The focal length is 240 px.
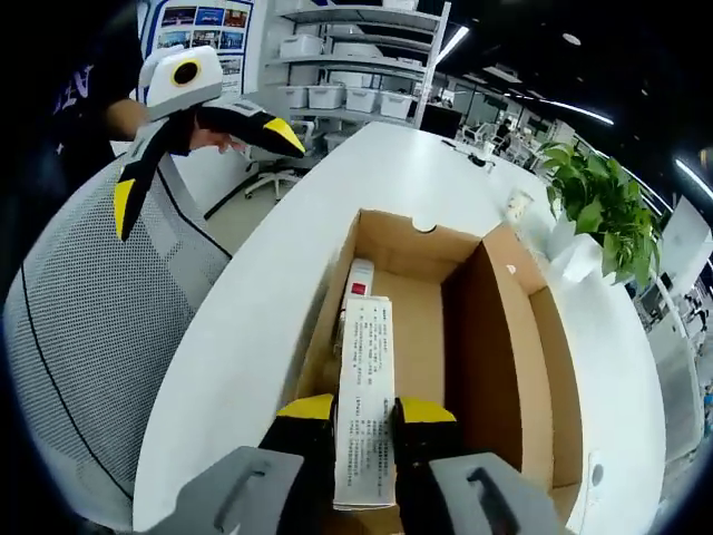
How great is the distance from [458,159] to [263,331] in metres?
0.972

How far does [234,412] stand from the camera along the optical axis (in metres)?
0.172

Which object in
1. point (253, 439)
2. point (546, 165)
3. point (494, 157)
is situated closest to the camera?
point (253, 439)

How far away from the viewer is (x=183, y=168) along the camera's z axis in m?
1.066

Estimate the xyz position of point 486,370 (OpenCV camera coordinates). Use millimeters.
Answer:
(106, 75, 183)

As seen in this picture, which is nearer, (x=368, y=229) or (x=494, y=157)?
(x=368, y=229)

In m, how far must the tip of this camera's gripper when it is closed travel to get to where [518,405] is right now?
0.103

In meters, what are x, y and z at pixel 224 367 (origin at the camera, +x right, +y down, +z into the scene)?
(-0.146, 0.082, 0.198)

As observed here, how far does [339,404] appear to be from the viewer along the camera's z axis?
9.6 centimetres

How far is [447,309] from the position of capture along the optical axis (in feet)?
0.945

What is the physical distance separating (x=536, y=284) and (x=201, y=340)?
0.460 meters

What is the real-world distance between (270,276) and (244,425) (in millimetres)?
182

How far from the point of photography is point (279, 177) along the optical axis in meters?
1.791

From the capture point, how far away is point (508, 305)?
200 mm

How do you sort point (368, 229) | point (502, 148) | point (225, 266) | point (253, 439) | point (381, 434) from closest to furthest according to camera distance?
point (381, 434), point (253, 439), point (368, 229), point (225, 266), point (502, 148)

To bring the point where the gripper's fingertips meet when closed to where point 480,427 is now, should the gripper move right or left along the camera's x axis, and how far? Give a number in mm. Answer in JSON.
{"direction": "right", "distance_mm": 84}

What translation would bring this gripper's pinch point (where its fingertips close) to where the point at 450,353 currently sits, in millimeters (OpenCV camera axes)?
(82, 20, 120)

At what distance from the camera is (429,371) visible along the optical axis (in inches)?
9.13

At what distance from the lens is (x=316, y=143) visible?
6.629 ft

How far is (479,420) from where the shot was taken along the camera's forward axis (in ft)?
0.535

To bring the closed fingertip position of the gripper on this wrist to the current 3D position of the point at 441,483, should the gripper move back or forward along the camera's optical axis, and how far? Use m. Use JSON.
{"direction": "back", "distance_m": 0.081}

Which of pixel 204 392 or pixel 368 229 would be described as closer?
pixel 204 392

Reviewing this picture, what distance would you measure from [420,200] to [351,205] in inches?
6.47

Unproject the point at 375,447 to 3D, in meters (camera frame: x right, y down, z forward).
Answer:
(0.003, 0.069, 0.085)

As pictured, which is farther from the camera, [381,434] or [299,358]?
[299,358]

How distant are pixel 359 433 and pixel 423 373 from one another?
15.7cm

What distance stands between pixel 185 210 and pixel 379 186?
0.402 m
